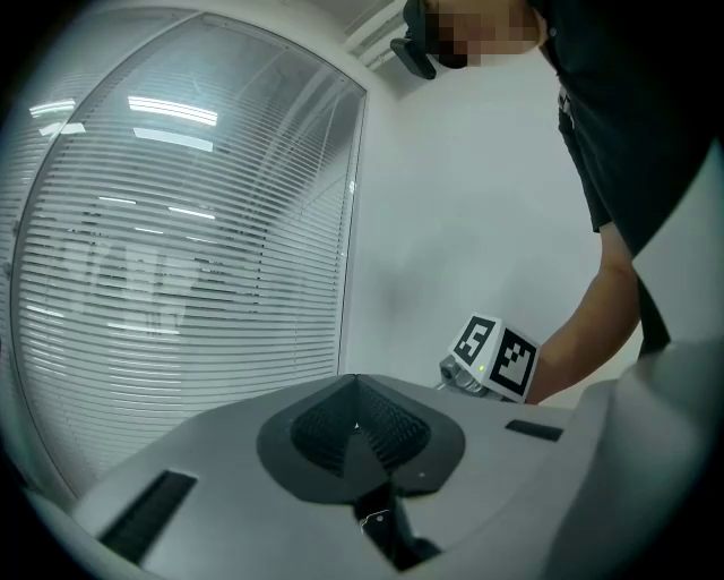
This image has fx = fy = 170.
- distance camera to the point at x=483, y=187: 52.4 centimetres
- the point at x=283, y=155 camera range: 45.8 centimetres
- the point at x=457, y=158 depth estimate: 59.1 centimetres
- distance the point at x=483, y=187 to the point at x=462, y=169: 13.8 centimetres
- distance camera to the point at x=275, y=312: 46.8 centimetres
